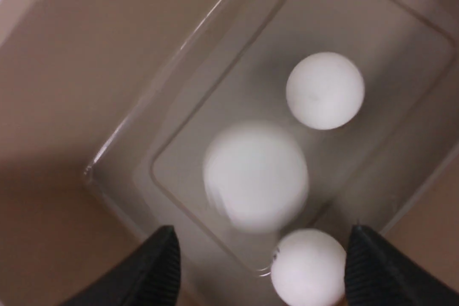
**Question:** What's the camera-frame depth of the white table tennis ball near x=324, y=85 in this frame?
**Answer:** 192 millimeters

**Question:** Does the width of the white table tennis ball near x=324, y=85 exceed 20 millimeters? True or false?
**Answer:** true

